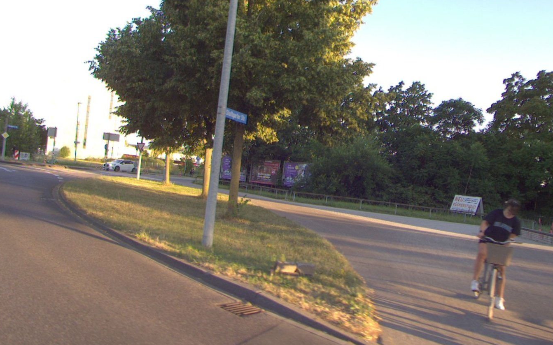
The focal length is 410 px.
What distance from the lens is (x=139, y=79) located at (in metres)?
12.9

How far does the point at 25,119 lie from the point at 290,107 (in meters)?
55.0

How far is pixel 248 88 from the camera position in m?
11.5

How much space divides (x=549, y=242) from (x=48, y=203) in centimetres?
2027

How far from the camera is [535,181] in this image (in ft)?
119

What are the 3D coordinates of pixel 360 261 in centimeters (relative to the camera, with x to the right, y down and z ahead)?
(188, 192, 888)

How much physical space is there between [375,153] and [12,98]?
47.5 metres

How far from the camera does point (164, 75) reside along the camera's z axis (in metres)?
13.2

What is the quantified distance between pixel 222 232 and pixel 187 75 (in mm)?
4695

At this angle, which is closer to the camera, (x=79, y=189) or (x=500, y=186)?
(x=79, y=189)

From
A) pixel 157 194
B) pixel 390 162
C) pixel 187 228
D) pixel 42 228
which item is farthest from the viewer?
pixel 390 162

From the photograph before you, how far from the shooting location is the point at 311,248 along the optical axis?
380 inches

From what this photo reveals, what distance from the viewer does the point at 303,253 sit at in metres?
9.05

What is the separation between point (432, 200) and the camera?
120ft

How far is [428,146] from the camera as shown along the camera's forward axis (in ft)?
129

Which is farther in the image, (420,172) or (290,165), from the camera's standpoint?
(290,165)

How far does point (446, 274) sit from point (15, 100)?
62.0 metres

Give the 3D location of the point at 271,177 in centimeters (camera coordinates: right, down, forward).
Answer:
(-46, 61, 4560)

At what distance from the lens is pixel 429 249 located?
11.9 meters

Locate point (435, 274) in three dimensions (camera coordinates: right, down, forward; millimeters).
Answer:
(3344, 2063, 8178)

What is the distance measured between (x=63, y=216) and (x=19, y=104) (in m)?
54.4

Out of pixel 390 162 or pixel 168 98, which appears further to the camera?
pixel 390 162

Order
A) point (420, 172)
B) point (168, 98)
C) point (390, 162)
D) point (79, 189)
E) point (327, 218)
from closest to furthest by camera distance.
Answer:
1. point (168, 98)
2. point (79, 189)
3. point (327, 218)
4. point (420, 172)
5. point (390, 162)
